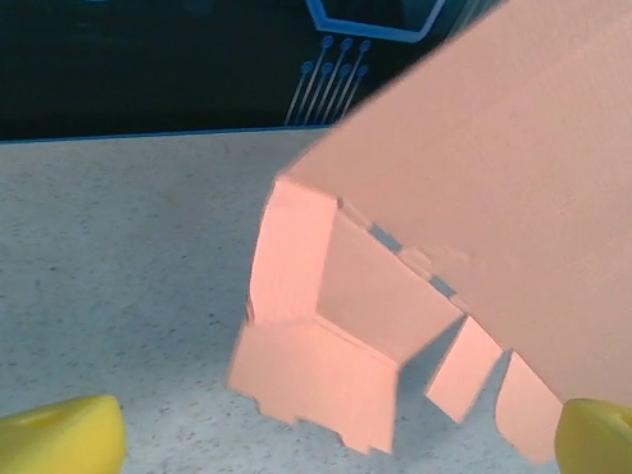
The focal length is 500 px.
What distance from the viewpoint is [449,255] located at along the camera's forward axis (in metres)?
0.21

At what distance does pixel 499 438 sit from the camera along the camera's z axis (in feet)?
1.50

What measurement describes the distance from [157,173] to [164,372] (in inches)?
9.57

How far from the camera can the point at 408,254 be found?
0.20 meters

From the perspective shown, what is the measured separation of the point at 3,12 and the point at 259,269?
0.43m

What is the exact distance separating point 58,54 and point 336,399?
45.3 cm

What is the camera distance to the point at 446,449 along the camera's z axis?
1.412 feet

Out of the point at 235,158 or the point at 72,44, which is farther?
the point at 235,158

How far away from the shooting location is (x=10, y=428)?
7.7 centimetres

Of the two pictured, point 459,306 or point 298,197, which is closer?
point 298,197

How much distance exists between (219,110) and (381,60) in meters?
0.27

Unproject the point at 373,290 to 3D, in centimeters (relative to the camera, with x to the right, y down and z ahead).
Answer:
(2.4, 2.2, 20.9)

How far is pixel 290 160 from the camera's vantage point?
663mm

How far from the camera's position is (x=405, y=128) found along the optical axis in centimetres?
15.0

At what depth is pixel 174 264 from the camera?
46.7cm

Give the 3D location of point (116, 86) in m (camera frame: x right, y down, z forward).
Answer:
(-0.217, -0.164, 0.547)

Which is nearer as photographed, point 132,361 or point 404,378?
point 132,361

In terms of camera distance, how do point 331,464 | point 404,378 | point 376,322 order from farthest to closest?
point 404,378 > point 331,464 > point 376,322

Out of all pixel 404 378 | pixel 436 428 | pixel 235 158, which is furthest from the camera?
pixel 235 158

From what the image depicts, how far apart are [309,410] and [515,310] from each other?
11.2 cm

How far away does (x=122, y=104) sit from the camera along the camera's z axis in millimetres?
566

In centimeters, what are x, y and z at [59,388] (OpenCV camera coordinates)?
(-17.8, 10.6, 35.0)

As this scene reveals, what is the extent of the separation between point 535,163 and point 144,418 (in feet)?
1.02
